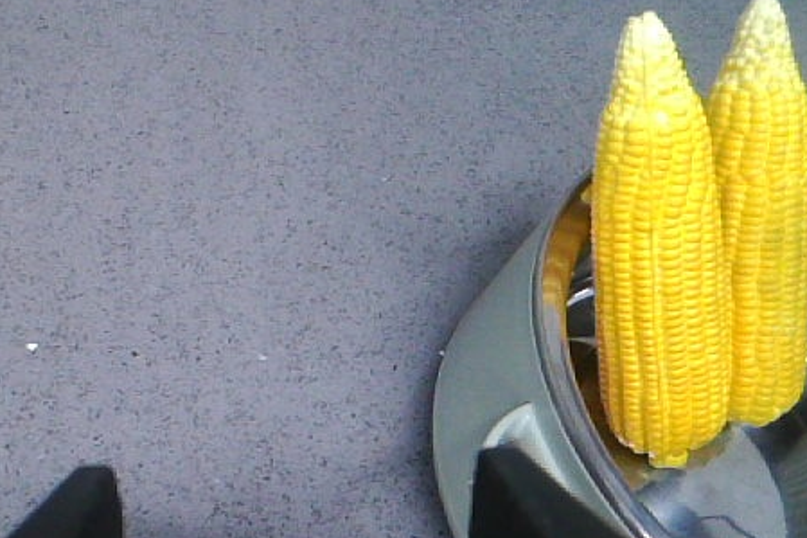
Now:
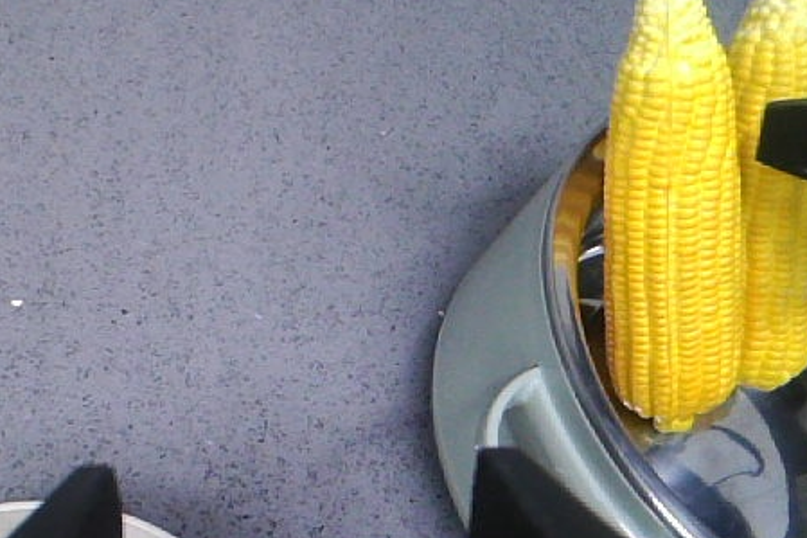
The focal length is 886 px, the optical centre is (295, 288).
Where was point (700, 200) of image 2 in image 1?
[682, 242]
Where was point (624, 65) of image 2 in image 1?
[605, 116]
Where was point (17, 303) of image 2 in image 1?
[32, 346]
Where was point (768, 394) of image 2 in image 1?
[761, 431]
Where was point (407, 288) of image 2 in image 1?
[408, 329]
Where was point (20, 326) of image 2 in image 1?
[35, 368]
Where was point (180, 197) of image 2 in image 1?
[188, 242]
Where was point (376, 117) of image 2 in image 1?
[377, 164]
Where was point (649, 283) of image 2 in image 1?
[637, 322]
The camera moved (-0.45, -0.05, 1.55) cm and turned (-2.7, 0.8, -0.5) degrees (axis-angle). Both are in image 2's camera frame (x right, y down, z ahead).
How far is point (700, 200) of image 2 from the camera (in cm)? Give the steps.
Match in image 1: (682, 242)
Lens distortion: small
Corrected for the turn = (682, 242) rotated by (2.7, -0.8, 0.5) degrees = (669, 204)
Shift in x = 669 - 700 = -31 px
Pixels from centre = 669 - 295 = 374 px
Depth = (focal length · move right - pixels from centre · move ahead) / shift = (886 · (-0.45) - 374 · 1.55) / (-31) = (-398.7 - 579.7) / (-31) = -978.4 / (-31) = 31.6 cm
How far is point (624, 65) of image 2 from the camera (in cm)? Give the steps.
Match in image 1: (605, 116)
Lens distortion: small
Corrected for the turn = (605, 116) rotated by (2.7, -0.8, 0.5) degrees = (596, 76)
Shift in x = 596 - 624 = -28 px
Pixels from centre = 596 - 295 = 301 px
Depth = (focal length · move right - pixels from centre · move ahead) / shift = (886 · (-0.45) - 301 · 1.55) / (-28) = (-398.7 - 466.55) / (-28) = -865.25 / (-28) = 30.9 cm
